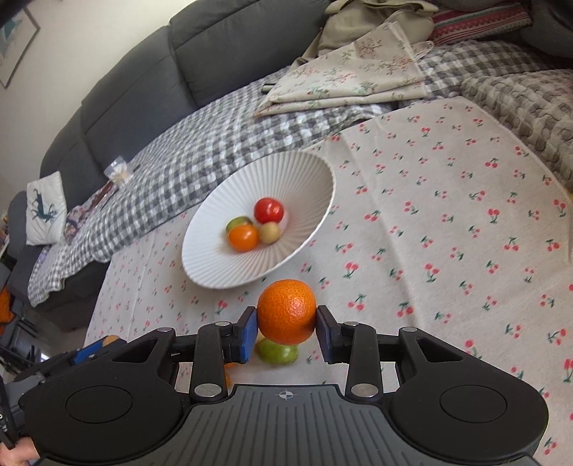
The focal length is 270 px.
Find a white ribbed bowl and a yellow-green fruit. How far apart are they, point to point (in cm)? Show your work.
White ribbed bowl: pixel (299, 180), depth ≈ 33.2 cm
Yellow-green fruit: pixel (269, 232), depth ≈ 30.0 cm
Gap in the image plane ≈ 7.6 cm
Depth gap = 33.2 − 30.0 = 3.2 cm
Straight-line distance = √(gap in the image plane² + depth gap²) = √(7.6² + 3.2²) = 8.2 cm
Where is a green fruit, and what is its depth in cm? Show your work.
Pixel: (241, 220)
Opposite edges: (225, 228), (249, 218)
Size in the image = √((249 − 225)² + (228 − 218)²) = 26 px
Actual size ≈ 3.3 cm
Distance = focal length × actual size / size in the image = 270 × 3.3 / 26 = 34.3 cm
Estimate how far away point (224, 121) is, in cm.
54.1
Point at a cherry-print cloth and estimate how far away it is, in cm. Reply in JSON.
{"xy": [444, 233], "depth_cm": 21.9}
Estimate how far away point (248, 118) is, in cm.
48.1
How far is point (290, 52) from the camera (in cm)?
64.9
